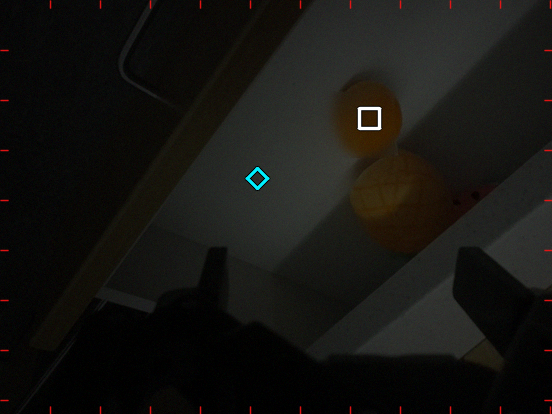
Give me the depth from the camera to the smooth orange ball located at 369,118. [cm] 31.9 cm
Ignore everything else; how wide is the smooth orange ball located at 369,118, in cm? 5.5 cm
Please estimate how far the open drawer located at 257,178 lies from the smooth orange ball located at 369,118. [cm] 11.4 cm
